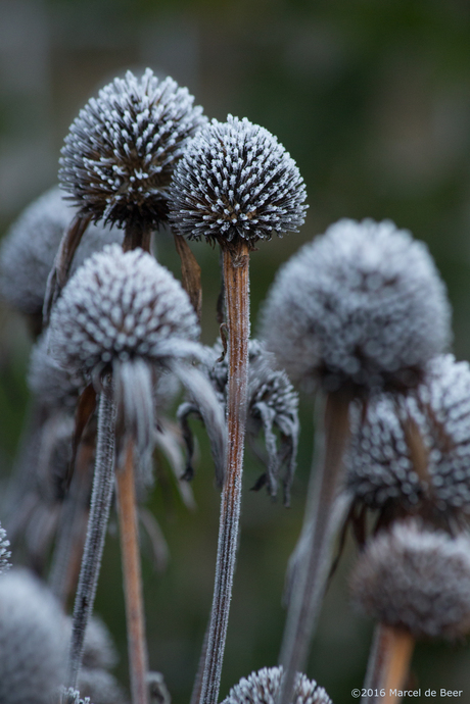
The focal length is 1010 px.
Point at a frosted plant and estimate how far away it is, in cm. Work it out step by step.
Location: (125, 162)
Edges: (47, 311), (159, 81)
Span in pixels = sqrt((159 - 47)^2 + (311 - 81)^2) = 256 px
Physical span: about 5.4 cm
Depth = focal length * physical span / span in pixels = 1010 * 5.4 / 256 = 21.3 cm
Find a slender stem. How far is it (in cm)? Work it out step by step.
Location: (94, 530)
Edges: (73, 686), (109, 376)
Span in pixels = sqrt((109 - 73)^2 + (686 - 376)^2) = 312 px
Physical span: about 6.1 cm
Depth = focal length * physical span / span in pixels = 1010 * 6.1 / 312 = 19.7 cm
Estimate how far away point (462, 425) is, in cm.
20.8
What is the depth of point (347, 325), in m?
0.175
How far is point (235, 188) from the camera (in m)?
0.194
